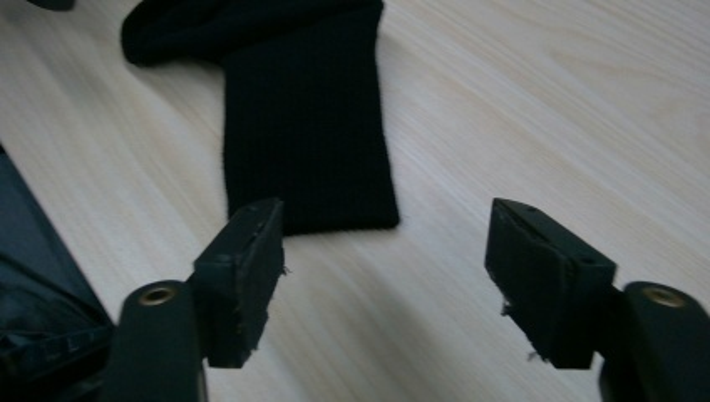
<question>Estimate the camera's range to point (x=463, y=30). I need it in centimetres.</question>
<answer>20.5 cm</answer>
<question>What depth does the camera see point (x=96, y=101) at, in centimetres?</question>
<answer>18.8 cm</answer>
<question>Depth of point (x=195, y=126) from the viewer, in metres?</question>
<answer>0.181 m</answer>
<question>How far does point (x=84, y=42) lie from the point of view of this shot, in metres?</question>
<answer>0.206 m</answer>
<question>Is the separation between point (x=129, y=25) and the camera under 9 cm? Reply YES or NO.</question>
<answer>NO</answer>
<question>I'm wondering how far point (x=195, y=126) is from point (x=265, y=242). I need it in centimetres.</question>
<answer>12.4 cm</answer>
